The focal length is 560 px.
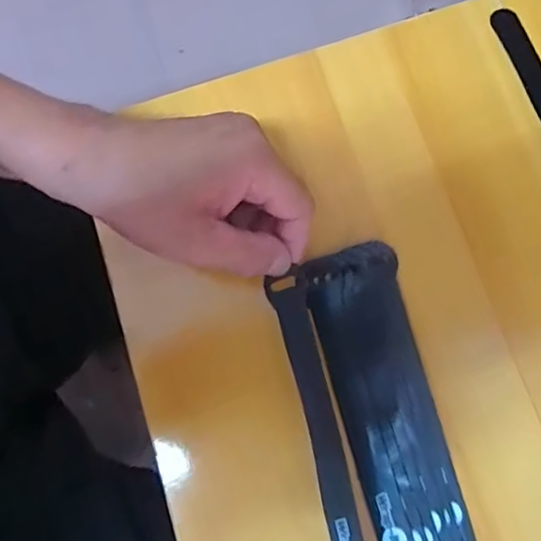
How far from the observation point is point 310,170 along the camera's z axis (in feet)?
1.146

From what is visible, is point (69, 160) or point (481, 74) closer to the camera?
point (69, 160)

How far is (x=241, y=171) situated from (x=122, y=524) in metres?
0.311

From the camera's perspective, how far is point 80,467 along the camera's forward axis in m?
0.471

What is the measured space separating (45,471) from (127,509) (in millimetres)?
70

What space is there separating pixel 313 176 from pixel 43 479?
0.315 m

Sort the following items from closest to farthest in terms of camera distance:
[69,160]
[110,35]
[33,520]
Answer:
[69,160]
[33,520]
[110,35]

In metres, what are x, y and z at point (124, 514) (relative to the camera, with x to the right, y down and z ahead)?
(-0.106, 0.178, 0.457)

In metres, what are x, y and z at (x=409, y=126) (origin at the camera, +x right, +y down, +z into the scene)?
(0.087, -0.090, 0.334)

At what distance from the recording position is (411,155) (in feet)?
1.099

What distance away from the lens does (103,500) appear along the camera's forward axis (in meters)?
0.461

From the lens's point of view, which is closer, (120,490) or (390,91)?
(390,91)

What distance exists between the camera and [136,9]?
3.559ft

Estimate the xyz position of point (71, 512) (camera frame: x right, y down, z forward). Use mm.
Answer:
(-145, 176, 459)

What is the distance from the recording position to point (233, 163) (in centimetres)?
27.0

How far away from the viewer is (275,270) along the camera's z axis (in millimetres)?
307

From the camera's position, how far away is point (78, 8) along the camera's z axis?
3.460ft

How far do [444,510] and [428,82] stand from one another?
0.250m

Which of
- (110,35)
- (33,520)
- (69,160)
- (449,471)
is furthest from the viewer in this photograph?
(110,35)

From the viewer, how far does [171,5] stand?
109.0cm

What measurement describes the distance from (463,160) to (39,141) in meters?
0.237

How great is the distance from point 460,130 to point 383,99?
5.2 centimetres
